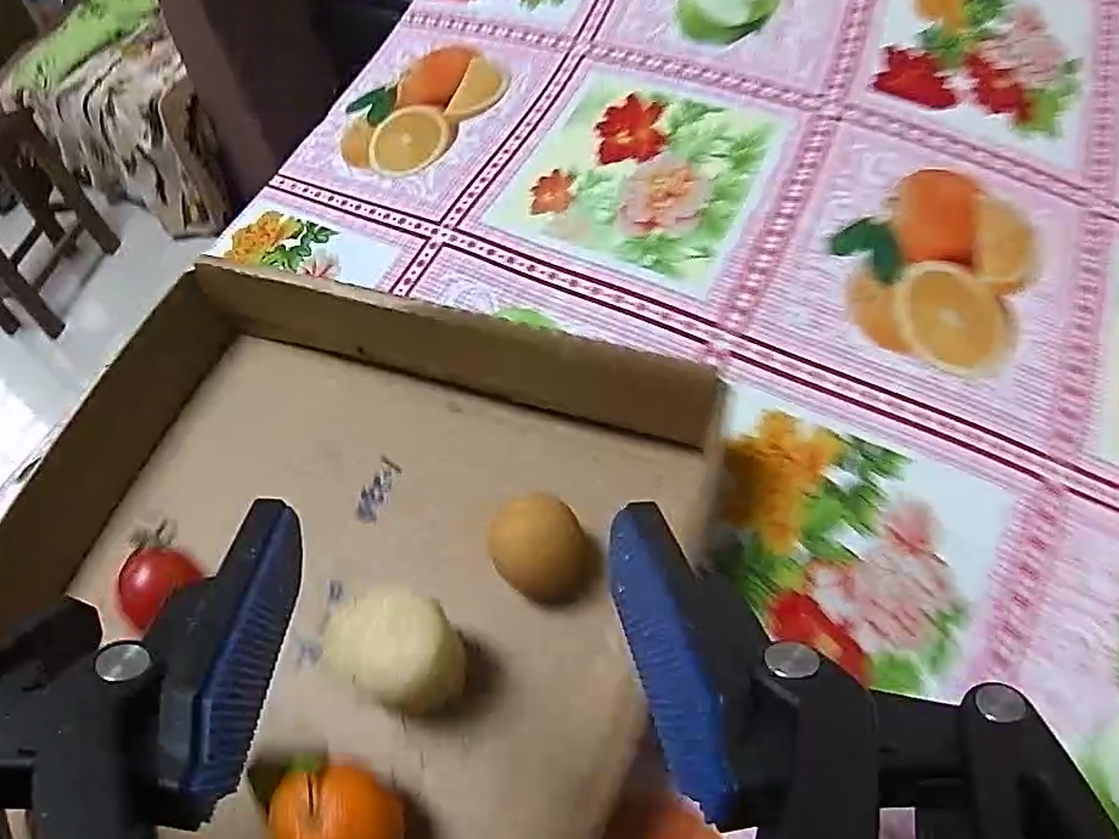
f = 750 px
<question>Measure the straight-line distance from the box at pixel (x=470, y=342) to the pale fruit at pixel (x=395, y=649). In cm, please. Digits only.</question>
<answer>9.6</answer>
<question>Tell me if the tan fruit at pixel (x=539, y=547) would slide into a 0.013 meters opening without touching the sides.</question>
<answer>no</answer>
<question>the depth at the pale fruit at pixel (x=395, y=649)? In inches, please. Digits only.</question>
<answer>6.5</answer>
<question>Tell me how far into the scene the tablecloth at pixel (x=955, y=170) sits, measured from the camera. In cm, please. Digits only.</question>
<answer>23.8</answer>
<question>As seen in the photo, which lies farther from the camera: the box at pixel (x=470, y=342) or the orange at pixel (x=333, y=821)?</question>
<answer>box</answer>
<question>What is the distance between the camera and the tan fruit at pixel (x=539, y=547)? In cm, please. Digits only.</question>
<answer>19.0</answer>
